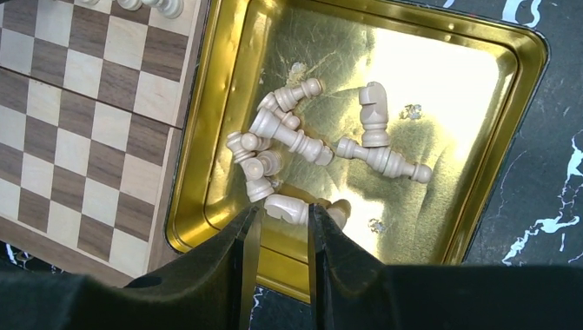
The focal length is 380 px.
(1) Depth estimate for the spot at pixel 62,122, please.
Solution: about 0.280m
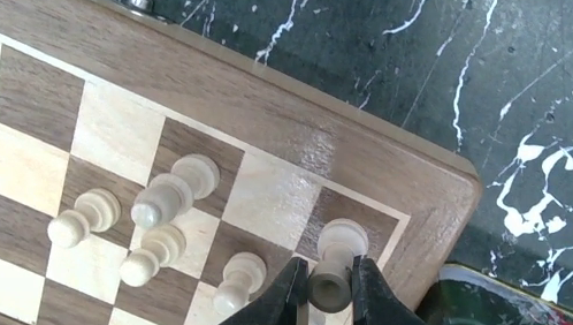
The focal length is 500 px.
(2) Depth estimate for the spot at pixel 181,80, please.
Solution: about 0.182m
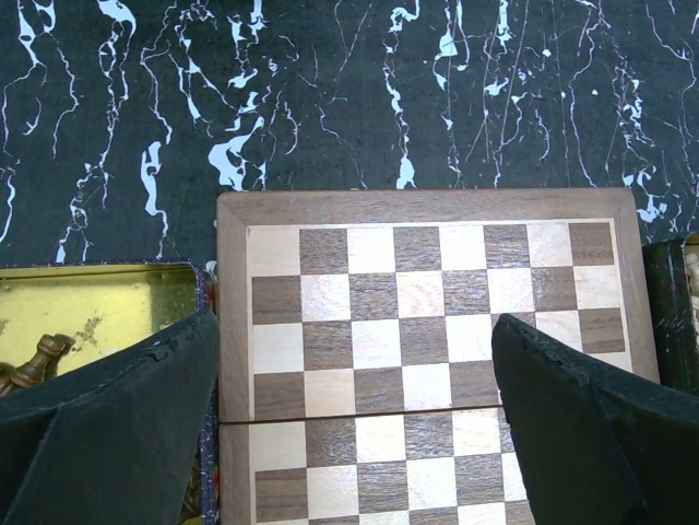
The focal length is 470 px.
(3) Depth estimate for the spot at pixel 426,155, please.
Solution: about 0.346m
